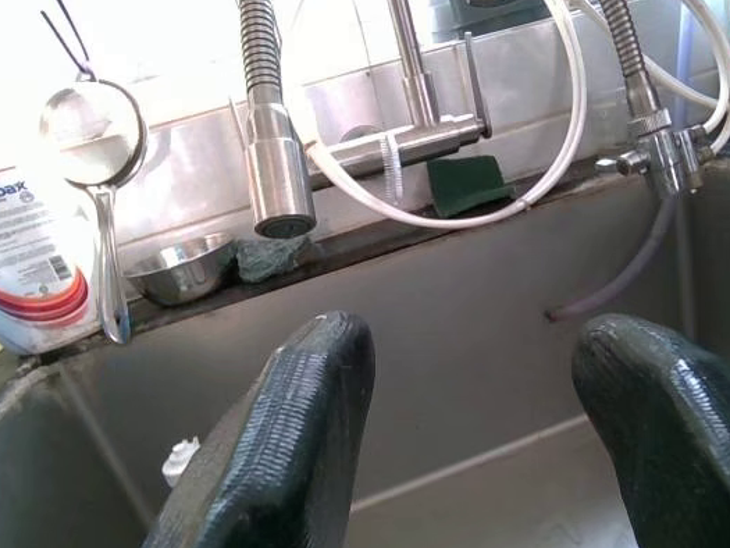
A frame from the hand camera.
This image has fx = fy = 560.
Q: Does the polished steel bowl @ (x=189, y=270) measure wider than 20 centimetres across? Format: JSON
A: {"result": false}
